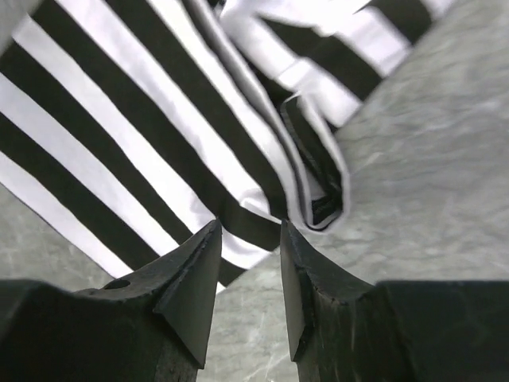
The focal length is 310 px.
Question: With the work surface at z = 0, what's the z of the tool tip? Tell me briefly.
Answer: The tool tip's height over the work surface is 72 millimetres.

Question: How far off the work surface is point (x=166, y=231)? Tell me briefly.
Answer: Relative to the work surface, the height of point (x=166, y=231) is 23 millimetres.

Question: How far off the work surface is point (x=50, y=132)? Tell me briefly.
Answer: Point (x=50, y=132) is 24 millimetres above the work surface.

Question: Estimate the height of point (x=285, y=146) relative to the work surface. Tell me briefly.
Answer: Relative to the work surface, the height of point (x=285, y=146) is 19 millimetres.

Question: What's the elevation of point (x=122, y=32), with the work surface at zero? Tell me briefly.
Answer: Relative to the work surface, the height of point (x=122, y=32) is 23 millimetres.

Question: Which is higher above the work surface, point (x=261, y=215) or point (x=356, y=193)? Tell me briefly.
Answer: Of point (x=261, y=215) and point (x=356, y=193), point (x=261, y=215) is higher.

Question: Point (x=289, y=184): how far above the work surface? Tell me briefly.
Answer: Relative to the work surface, the height of point (x=289, y=184) is 22 millimetres.

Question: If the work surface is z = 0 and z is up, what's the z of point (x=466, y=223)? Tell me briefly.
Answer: Point (x=466, y=223) is 0 millimetres above the work surface.

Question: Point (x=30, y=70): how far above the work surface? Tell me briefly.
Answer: Point (x=30, y=70) is 23 millimetres above the work surface.

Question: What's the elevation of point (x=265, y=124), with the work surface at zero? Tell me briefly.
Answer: Measured up from the work surface, point (x=265, y=124) is at 22 millimetres.

